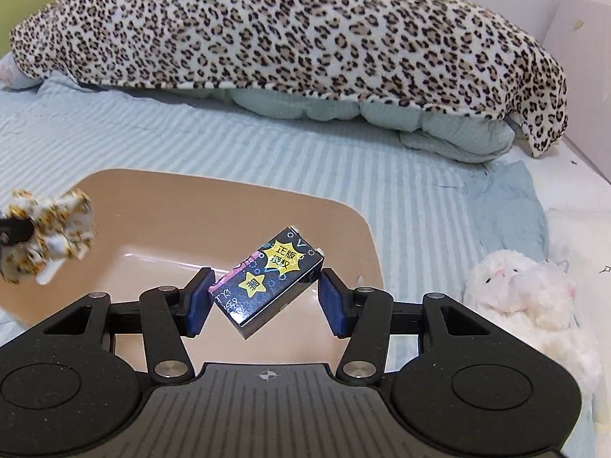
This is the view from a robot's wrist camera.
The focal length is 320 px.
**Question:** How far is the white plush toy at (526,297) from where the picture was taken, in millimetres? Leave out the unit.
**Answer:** 229

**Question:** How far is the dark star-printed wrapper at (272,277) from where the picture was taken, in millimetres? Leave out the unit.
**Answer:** 125

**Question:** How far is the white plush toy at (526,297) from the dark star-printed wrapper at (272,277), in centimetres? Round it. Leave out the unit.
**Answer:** 28

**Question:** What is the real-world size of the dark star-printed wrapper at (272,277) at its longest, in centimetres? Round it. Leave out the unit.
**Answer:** 5

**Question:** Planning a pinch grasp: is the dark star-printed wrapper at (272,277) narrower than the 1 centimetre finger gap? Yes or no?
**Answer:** no

